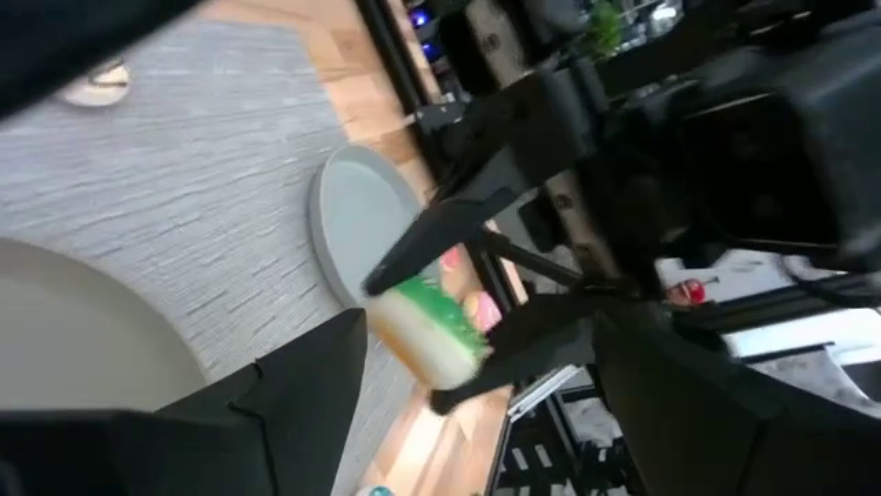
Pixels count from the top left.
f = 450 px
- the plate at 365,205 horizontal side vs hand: left
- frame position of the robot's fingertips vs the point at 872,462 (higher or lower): higher
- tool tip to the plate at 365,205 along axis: 346 millimetres
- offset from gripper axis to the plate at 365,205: 91 millimetres to the left; 55 millimetres down
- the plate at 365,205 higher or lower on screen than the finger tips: higher
